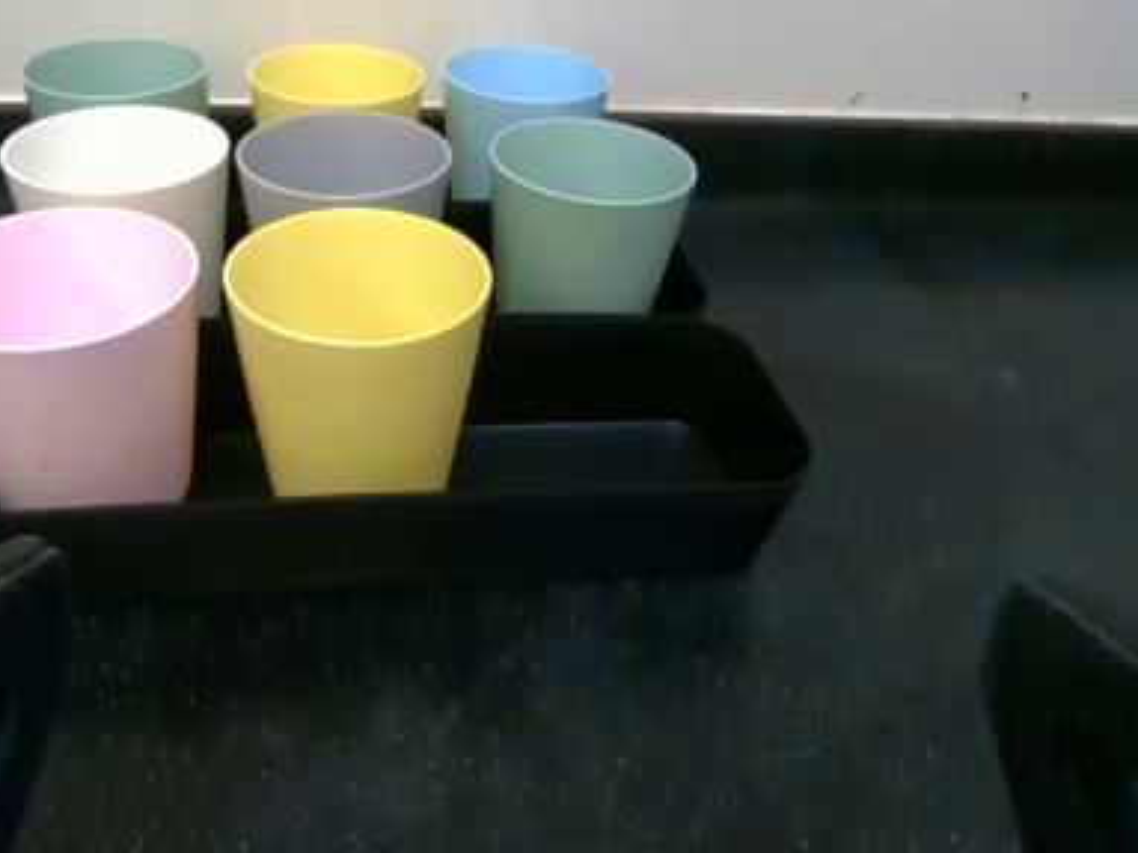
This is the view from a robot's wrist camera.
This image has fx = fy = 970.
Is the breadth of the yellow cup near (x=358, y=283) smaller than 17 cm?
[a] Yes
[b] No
[a] Yes
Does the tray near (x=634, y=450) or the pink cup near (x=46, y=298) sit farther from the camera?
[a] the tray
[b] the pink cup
[a] the tray
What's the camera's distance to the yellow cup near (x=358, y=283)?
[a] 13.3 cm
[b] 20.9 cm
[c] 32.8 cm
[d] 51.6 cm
[c] 32.8 cm
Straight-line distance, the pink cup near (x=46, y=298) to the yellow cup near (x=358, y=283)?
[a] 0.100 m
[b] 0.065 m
[a] 0.100 m
